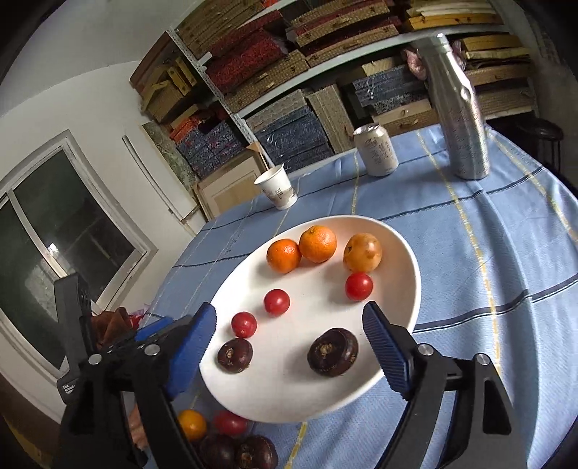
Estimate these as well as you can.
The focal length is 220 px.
Of the pair the spot at pixel (357, 230) and the spot at pixel (343, 207), the one farther out is the spot at pixel (343, 207).
From the viewpoint of this photo, the spot at pixel (196, 112) is 1355 mm away.
Relative to the camera, the spot at pixel (470, 312) sits at a depth of 134 mm.
The estimated depth of the spot at pixel (221, 86) from the camera is 969 mm.
From the look of it, the spot at pixel (267, 160) is 1314 mm from the camera.
The camera sees the spot at pixel (271, 151) at a depth of 1308 mm.
